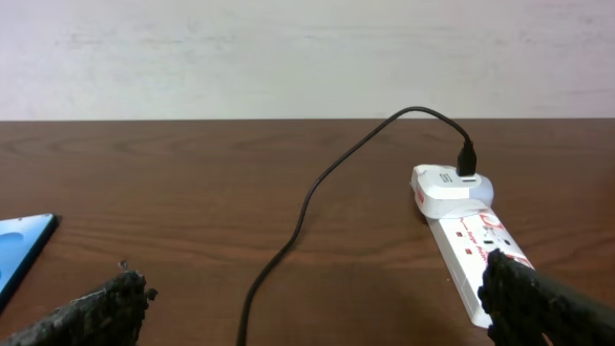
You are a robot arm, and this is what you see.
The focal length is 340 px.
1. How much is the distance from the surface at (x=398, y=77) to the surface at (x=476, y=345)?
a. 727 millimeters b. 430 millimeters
b
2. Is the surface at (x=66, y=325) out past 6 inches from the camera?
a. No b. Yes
a
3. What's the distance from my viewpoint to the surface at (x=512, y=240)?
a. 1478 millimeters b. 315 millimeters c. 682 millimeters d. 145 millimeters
b
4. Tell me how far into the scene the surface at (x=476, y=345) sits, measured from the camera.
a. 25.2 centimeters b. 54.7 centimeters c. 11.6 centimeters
a
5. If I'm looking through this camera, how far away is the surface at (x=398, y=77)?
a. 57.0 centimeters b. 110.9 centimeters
a
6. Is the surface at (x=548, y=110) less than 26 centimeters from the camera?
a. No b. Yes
a
